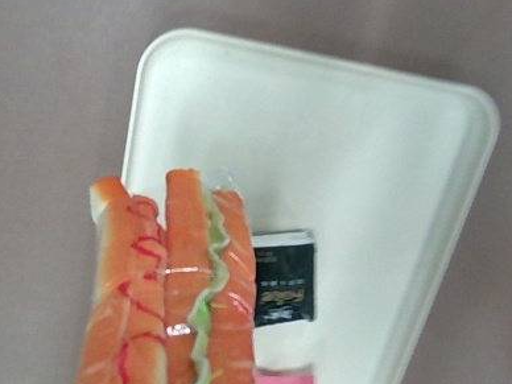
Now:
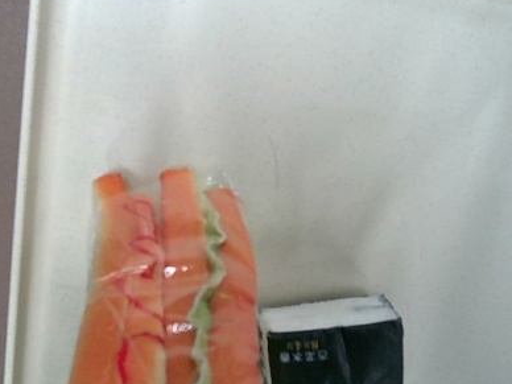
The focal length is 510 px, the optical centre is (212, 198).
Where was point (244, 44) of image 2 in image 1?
[240, 99]
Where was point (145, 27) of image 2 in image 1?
[190, 90]
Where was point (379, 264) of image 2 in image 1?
[309, 215]
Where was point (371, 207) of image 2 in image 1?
[305, 185]
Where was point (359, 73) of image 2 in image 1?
[300, 115]
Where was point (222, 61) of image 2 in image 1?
[228, 108]
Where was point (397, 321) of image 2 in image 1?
[313, 244]
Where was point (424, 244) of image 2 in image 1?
[333, 205]
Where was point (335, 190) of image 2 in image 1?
[286, 175]
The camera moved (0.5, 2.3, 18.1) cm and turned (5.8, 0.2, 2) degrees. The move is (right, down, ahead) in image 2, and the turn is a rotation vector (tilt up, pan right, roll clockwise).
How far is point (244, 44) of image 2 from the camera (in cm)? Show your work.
Same point in image 1: (240, 99)
Lens distortion: small
With the camera's turn undone = (240, 99) rotated by (-5.8, -0.2, -2) degrees = (235, 151)
Shift in y = 151 − 44 = 107 px
Pixels from centre = 151 − 198 = -47 px
Depth = (focal length × move down − pixels from centre × move ahead) ÷ shift = (510 × 2.3 − (-47) × 18.1) ÷ 107 = (1173 − (-850.7)) ÷ 107 = 2023.7 ÷ 107 = 18.9 cm
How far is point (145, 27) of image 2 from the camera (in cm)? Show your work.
Same point in image 1: (190, 90)
Lens distortion: small
With the camera's turn undone = (190, 90) rotated by (-5.8, -0.2, -2) degrees = (186, 144)
Shift in y = 144 − 27 = 117 px
Pixels from centre = 144 − 198 = -54 px
Depth = (focal length × move down − pixels from centre × move ahead) ÷ shift = (510 × 2.3 − (-54) × 18.1) ÷ 117 = (1173 − (-977.4)) ÷ 117 = 2150.4 ÷ 117 = 18.4 cm
